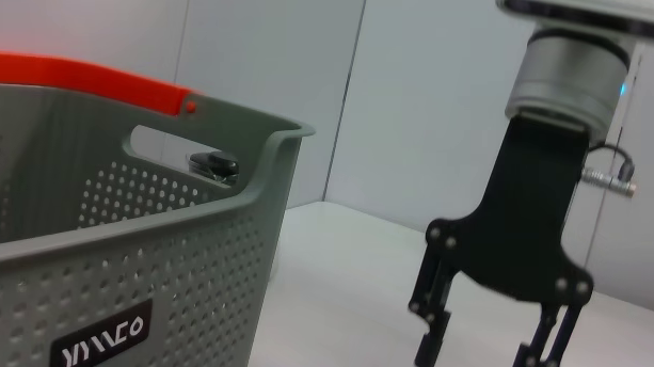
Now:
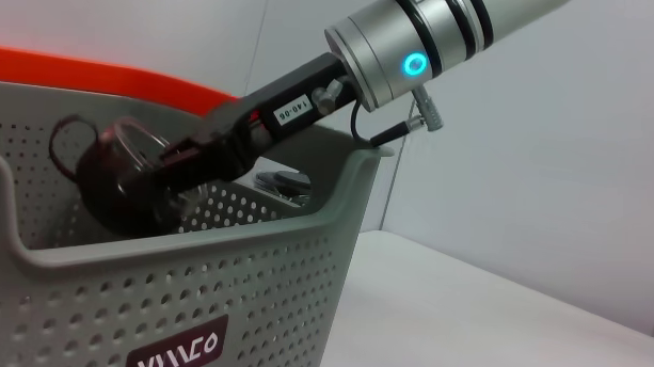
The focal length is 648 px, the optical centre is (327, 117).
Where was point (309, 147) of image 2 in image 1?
[236, 129]
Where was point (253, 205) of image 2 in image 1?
[184, 188]
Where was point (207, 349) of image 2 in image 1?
[133, 332]
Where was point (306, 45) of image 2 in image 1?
[236, 24]
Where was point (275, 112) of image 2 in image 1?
moved
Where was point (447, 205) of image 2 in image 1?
[385, 173]
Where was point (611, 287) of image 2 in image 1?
hidden
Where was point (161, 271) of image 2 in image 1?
[79, 263]
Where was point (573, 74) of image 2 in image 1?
[497, 41]
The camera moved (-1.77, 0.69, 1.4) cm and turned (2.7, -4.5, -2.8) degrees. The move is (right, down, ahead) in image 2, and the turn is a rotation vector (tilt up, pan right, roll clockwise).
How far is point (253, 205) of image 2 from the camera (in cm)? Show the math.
Match in image 1: (184, 188)
Lens distortion: small
Without the rotation = (184, 188) rotated by (-2.7, 4.5, 2.8) degrees = (232, 212)
Parallax in x = 232 - 253 = -21 px
Pixels from centre = 232 - 327 = -95 px
Depth = (focal length * move right - pixels from centre * move ahead) / parallax = (648 * (-1.77) - (-95) * 1.4) / (-21) = (-1146.96 - (-133)) / (-21) = -1013.96 / (-21) = 48.3 cm
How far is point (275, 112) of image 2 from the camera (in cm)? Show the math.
Match in image 1: it moved, so can't triangulate
Estimated depth ≈ 39.3 cm
